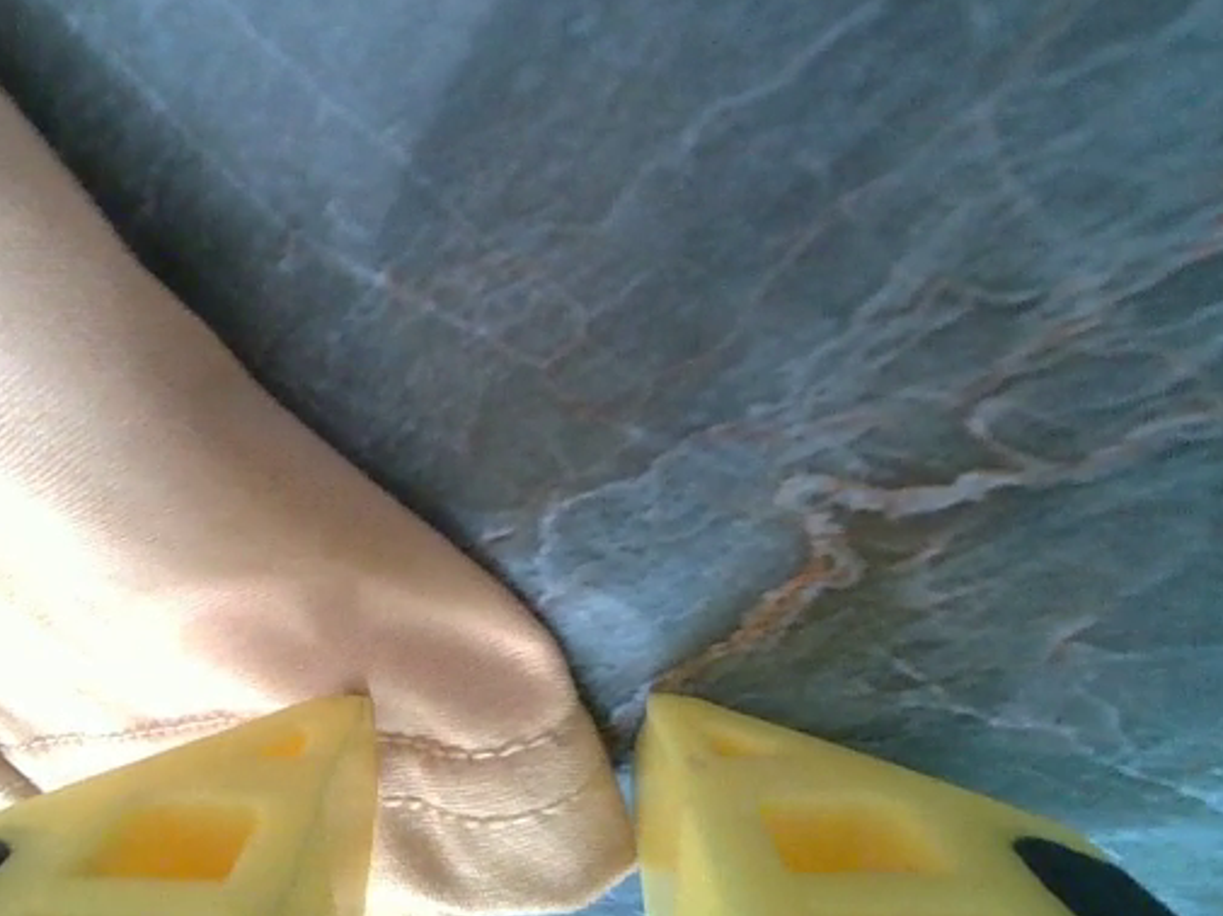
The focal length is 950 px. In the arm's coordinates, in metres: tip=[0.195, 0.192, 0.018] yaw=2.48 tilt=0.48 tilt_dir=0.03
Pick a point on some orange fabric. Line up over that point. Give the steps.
Orange fabric: at (30, 546)
Spot straight below the gripper: (502, 736)
Error right in the image: about -0.042 m
Error up in the image: about 0.021 m
Image right, in the arm's axes = (cos(yaw), sin(yaw)) = (cos(2.48), sin(2.48)) = (-0.789, 0.614)
Image up, in the arm's axes = (-sin(yaw), cos(yaw)) = (-0.614, -0.789)
Move = error right * image right + error up * image up = -0.042 * (-0.789, 0.614) + 0.021 * (-0.614, -0.789) = (0.020, -0.042) m
Target = tip + move = (0.195, 0.192) + (0.020, -0.042) = (0.215, 0.150) m
Distance to move = sqrt(0.020^2 + (-0.042)^2) = 0.047 m
Lined up before the move (within 0.02 m)? 0.047 >= 0.02, so no
